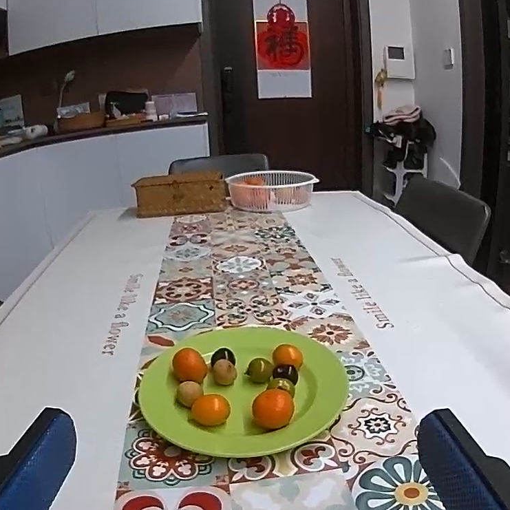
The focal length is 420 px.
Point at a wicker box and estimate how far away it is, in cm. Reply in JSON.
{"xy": [188, 192], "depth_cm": 114.4}
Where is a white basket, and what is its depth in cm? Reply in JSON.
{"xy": [283, 189], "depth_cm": 110.0}
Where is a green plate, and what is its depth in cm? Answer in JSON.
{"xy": [321, 388], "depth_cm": 42.7}
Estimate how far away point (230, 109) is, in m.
2.360
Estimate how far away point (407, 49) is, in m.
2.097
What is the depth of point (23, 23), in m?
1.600
